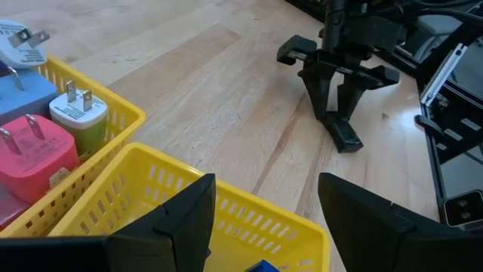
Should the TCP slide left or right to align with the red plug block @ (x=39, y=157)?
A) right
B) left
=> B
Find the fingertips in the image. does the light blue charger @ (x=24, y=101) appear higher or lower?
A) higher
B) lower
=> A
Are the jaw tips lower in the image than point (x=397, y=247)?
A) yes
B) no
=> B
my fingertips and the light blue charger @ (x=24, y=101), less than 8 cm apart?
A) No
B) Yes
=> A
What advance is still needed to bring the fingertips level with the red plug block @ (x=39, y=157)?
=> 21 mm
